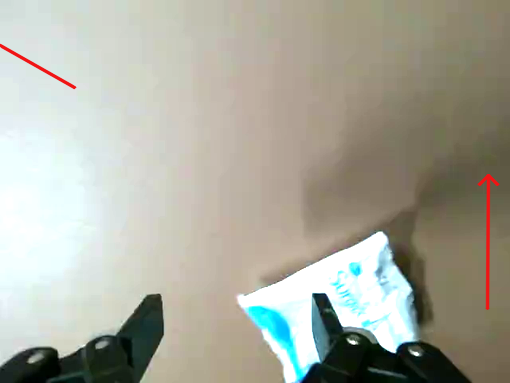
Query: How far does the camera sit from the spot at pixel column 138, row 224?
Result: about 22.5 cm
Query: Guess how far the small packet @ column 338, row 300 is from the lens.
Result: about 20.5 cm
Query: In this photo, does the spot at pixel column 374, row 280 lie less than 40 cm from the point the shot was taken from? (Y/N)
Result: Y
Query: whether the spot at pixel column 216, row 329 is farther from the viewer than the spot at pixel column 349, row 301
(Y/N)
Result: Y
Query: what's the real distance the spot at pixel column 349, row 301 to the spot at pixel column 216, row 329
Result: about 10.7 cm
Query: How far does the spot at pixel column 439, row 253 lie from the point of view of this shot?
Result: about 21.5 cm
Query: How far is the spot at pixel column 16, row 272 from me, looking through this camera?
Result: about 24.4 cm
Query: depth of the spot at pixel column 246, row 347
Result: about 24.5 cm
